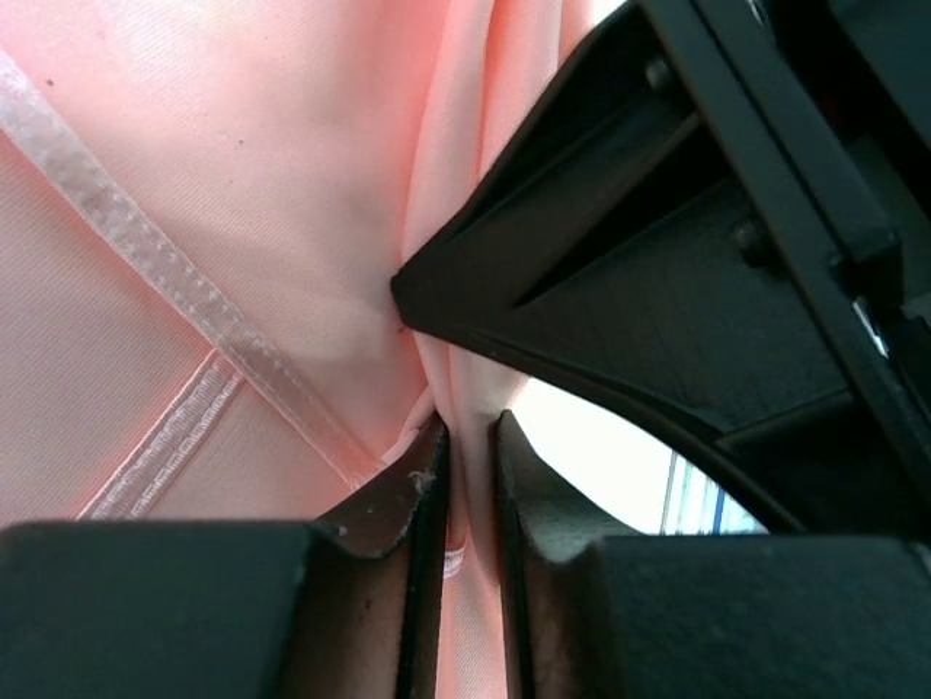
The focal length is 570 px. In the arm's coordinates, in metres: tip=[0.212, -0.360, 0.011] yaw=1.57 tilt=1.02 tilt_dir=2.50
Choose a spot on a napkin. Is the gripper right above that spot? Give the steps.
Napkin: at (220, 219)
Spot straight below the gripper: (467, 423)
Gap right in the picture ≈ -0.059 m
Gap up in the picture ≈ 0.049 m
Picture right, in the arm's axes = (cos(yaw), sin(yaw)) = (cos(1.57), sin(1.57)) = (0.001, 1.000)
Picture up, in the arm's axes = (-sin(yaw), cos(yaw)) = (-1.000, 0.001)
Move = gap right · picture right + gap up · picture up = -0.059 · (0.001, 1.000) + 0.049 · (-1.000, 0.001) = (-0.049, -0.059) m
New position = tip + move = (0.212, -0.360) + (-0.049, -0.059) = (0.163, -0.419) m
Length of the move = √((-0.049)² + (-0.059)²) = 0.077 m
Lined up (within 0.02 m)? 0.077 ≥ 0.02, so no
